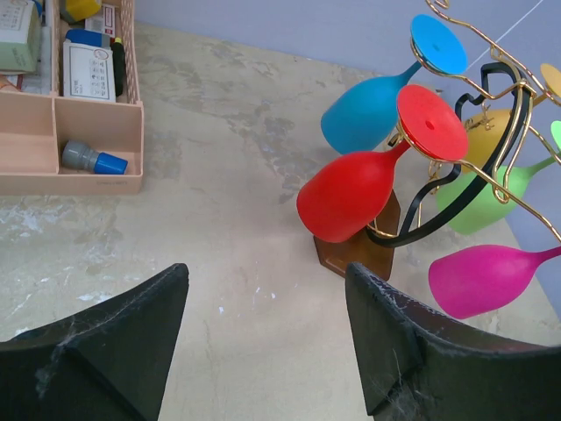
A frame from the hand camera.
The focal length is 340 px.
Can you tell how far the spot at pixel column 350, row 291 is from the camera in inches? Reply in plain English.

The estimated depth of the spot at pixel column 350, row 291 from the camera is 5.4 inches.

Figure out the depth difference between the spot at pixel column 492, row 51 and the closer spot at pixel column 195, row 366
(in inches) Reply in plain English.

The additional distance from the camera to the spot at pixel column 492, row 51, beyond the spot at pixel column 195, row 366, is 2.7 inches.

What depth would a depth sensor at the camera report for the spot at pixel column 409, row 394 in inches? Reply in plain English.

Looking through the camera, the spot at pixel column 409, row 394 is about 3.0 inches away.

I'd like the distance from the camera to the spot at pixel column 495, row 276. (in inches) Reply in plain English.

The distance between the camera and the spot at pixel column 495, row 276 comes out to 14.7 inches.

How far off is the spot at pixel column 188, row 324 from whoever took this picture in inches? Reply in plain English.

The camera sees the spot at pixel column 188, row 324 at a depth of 14.9 inches.

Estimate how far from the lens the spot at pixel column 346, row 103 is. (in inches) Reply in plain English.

The spot at pixel column 346, row 103 sits 16.7 inches from the camera.

